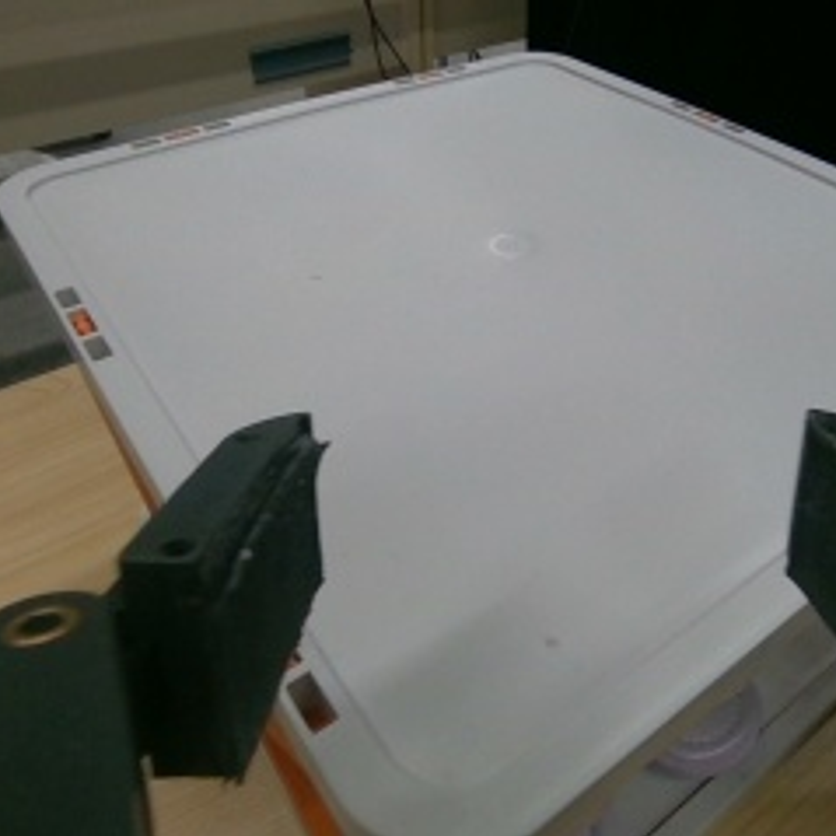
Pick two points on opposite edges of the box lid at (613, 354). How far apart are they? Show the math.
Actual size ≈ 29.8 cm
Edges: (450, 68), (818, 712)
Apparent size = sqrt((818 - 450)^2 + (712 - 68)^2) = 742 px
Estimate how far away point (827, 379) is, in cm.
18.2
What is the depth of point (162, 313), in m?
0.194
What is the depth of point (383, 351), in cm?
18.6
